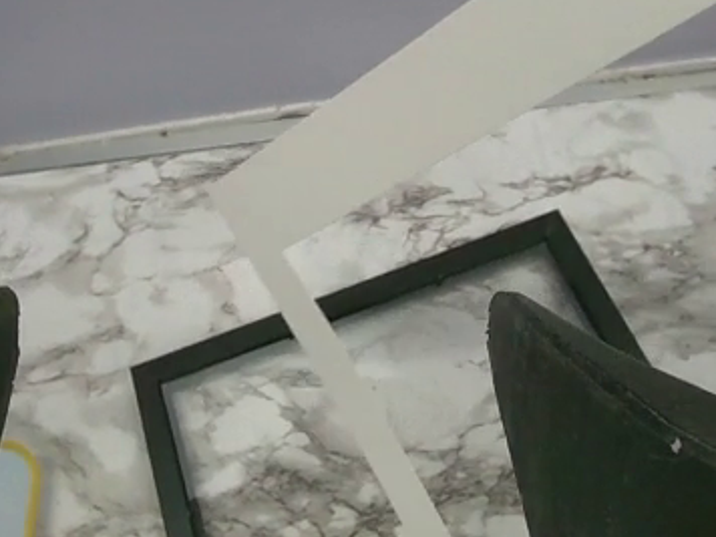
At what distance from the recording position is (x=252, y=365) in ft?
1.971

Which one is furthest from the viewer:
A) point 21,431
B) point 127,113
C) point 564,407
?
point 127,113

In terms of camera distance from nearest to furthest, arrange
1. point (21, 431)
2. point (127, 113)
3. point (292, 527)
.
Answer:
point (292, 527) < point (21, 431) < point (127, 113)

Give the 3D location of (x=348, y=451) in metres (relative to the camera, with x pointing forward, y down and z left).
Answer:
(0.567, 0.128, 0.008)

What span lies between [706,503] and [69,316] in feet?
2.026

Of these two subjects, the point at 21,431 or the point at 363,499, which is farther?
the point at 21,431

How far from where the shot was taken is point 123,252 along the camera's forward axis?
0.654 m

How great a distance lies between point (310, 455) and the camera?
568mm

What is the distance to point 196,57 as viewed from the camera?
2.103ft

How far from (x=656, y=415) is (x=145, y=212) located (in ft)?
2.041

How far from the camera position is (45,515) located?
0.564 metres

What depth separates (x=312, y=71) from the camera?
2.196 feet

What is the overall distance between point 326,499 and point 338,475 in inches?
0.72

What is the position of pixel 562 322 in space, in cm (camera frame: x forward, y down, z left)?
(12.7, 0.8, -3.2)

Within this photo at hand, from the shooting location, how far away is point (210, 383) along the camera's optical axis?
1.959ft

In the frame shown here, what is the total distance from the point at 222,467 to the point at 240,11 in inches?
13.55

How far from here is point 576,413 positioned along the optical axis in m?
0.108

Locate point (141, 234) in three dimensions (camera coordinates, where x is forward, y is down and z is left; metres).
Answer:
(0.661, -0.029, 0.185)

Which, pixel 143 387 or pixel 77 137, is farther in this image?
pixel 77 137

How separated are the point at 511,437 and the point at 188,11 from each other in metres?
0.531

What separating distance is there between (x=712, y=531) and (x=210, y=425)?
0.534 metres

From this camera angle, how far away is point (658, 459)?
86mm

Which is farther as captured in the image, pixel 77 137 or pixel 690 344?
pixel 77 137
